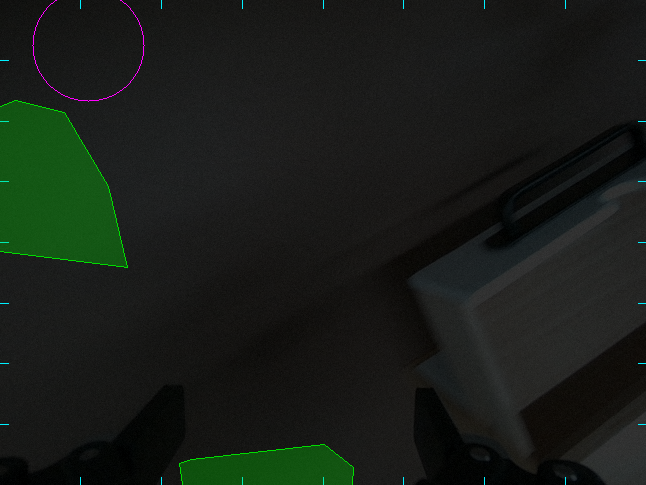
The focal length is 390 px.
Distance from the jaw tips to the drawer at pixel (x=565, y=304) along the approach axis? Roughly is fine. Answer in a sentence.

Measured along the approach axis, the fingertips are short of the drawer at pixel (x=565, y=304) by 207 mm.

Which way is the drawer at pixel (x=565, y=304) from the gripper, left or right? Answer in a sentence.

Relative to the end effector, the drawer at pixel (x=565, y=304) falls on the right.

